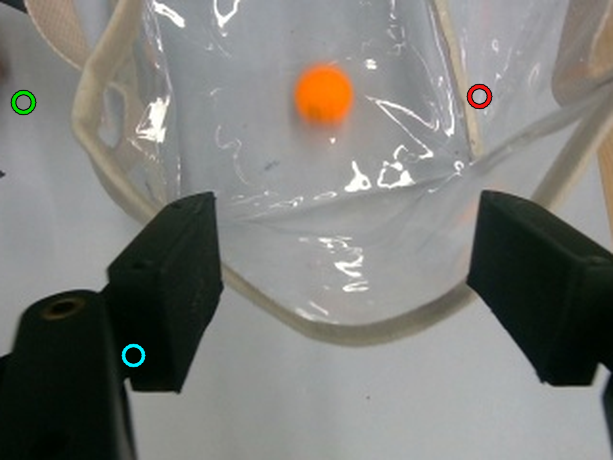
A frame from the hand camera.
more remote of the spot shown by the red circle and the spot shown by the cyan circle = spot shown by the red circle
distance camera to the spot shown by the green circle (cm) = 32.7
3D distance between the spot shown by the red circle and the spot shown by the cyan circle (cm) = 31.4
